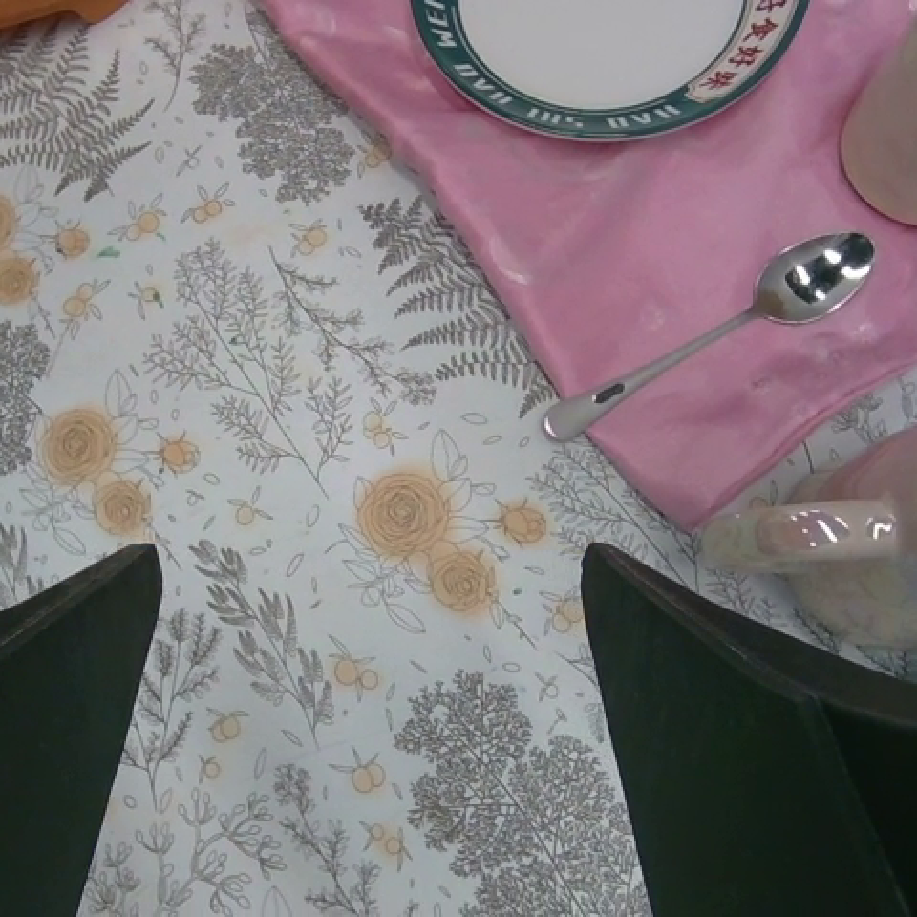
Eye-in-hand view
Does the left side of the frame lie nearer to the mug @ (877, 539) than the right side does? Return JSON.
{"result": "no"}
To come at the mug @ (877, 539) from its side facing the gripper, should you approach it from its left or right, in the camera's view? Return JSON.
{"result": "left"}
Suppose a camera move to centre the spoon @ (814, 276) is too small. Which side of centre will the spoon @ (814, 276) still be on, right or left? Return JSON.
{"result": "right"}
